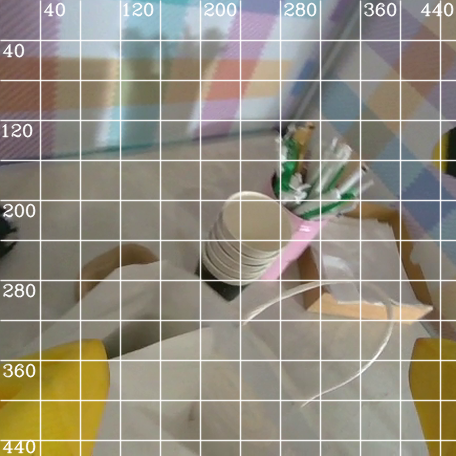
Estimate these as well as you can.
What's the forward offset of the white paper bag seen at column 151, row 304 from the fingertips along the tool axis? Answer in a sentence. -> The axial distance from the jaws to the white paper bag seen at column 151, row 304 is 7.7 inches.
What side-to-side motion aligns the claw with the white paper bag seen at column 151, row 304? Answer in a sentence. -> The horizontal offset in the image from the tool tip to the white paper bag seen at column 151, row 304 is 3.3 inches left.
